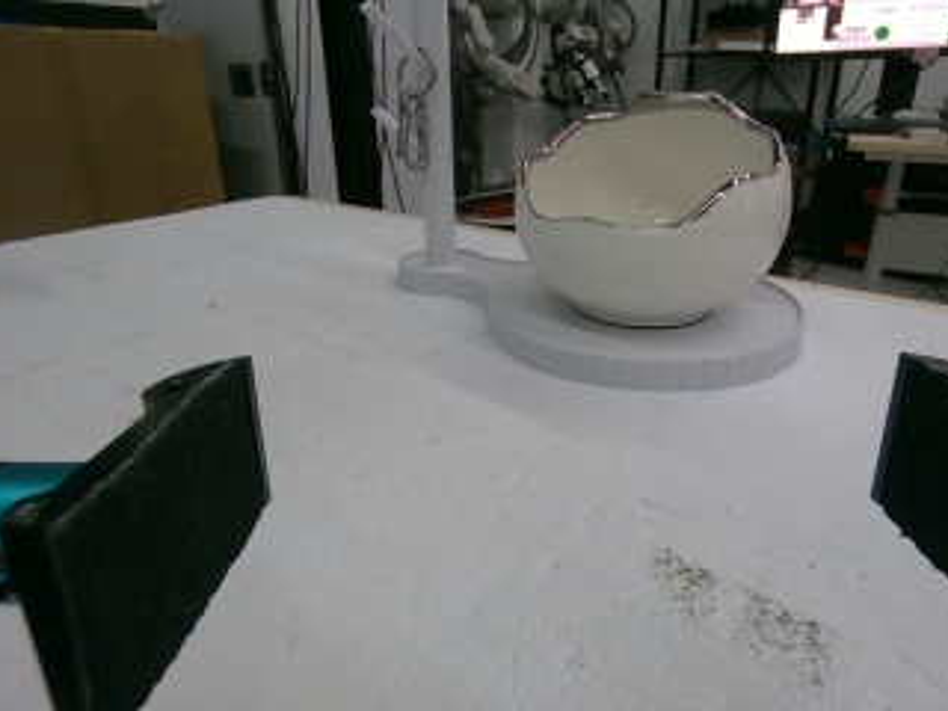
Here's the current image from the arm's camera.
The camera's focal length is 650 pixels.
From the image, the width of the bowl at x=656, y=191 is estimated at 12.4 centimetres.
